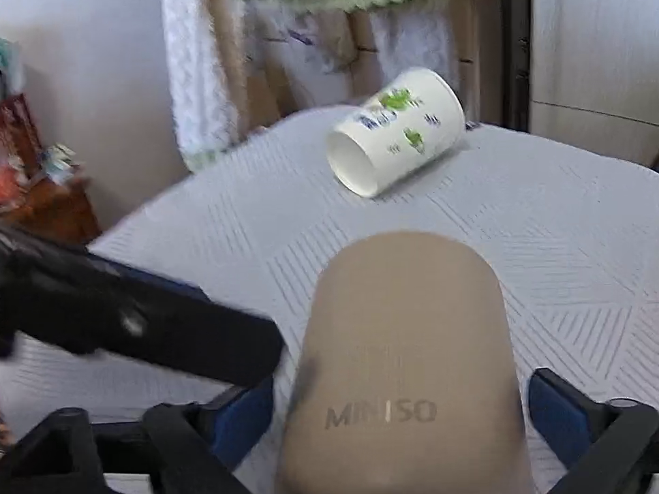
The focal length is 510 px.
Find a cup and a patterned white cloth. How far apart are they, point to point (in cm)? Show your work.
Cup: pixel (413, 120), depth ~ 32.3 cm
Patterned white cloth: pixel (602, 252), depth ~ 28.0 cm
Gap in the image plane ~ 14.0 cm
Depth gap = 32.3 - 28.0 = 4.3 cm
Straight-line distance = sqrt(gap in the image plane**2 + depth gap**2) = sqrt(14.0**2 + 4.3**2) = 14.6 cm
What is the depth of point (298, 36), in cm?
119.6
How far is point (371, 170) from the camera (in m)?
0.317
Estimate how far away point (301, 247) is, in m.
0.303
